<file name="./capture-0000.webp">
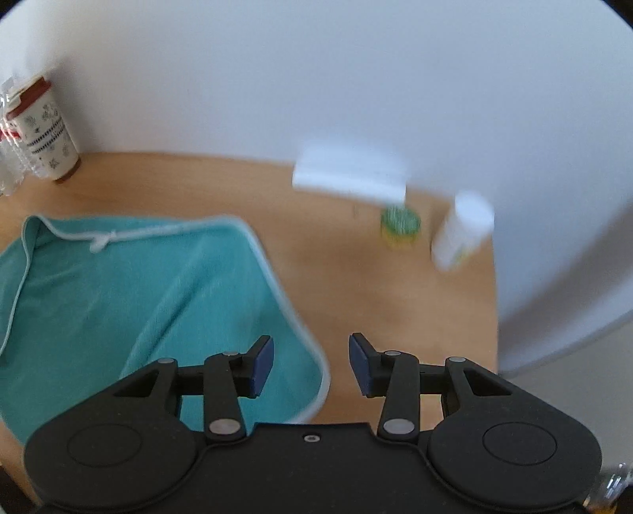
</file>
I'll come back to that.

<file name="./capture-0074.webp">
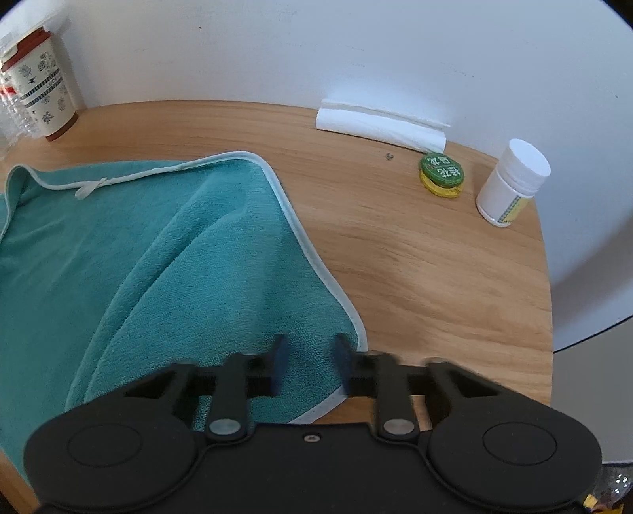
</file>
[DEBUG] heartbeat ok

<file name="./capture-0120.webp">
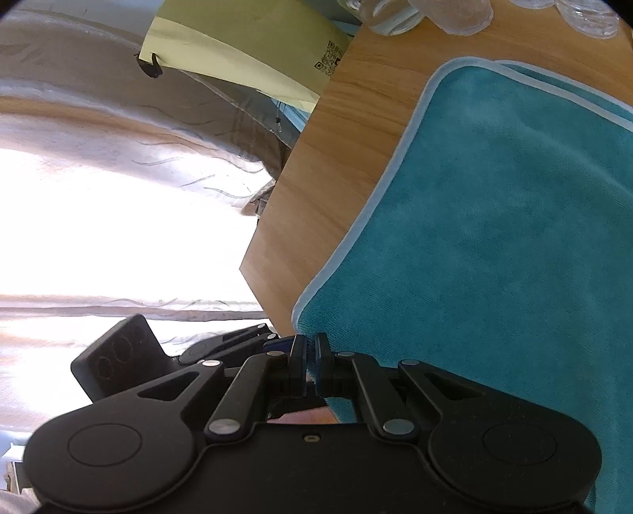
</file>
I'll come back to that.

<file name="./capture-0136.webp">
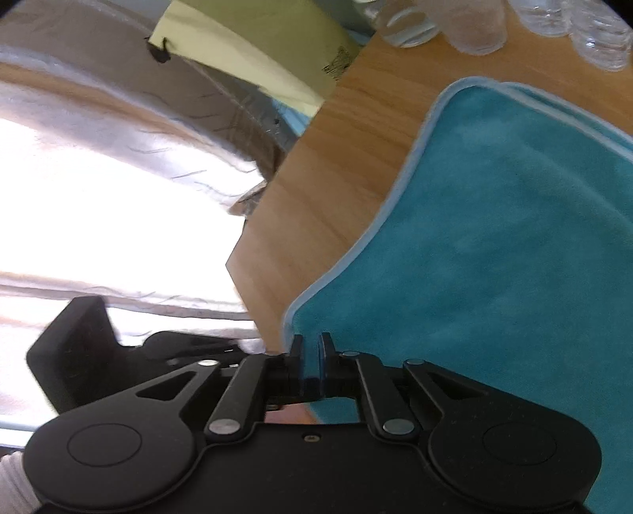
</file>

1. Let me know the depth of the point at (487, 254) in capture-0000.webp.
292 millimetres
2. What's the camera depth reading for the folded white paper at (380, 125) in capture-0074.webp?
245 millimetres
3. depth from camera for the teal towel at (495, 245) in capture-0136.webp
162 millimetres
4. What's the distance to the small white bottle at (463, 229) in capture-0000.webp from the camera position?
228 millimetres
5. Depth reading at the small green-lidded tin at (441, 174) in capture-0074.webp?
226 millimetres
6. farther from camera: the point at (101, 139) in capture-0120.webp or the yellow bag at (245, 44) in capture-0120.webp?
The point at (101, 139) in capture-0120.webp
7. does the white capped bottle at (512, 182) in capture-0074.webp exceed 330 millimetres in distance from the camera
No
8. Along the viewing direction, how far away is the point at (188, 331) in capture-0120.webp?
1023 millimetres
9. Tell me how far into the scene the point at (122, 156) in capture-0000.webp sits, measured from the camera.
374 millimetres
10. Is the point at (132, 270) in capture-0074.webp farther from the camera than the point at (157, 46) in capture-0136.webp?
No
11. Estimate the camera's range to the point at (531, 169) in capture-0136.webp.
142 millimetres
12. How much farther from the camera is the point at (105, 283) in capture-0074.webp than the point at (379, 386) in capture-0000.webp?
96 millimetres
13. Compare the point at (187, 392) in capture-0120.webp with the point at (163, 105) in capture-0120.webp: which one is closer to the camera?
The point at (187, 392) in capture-0120.webp
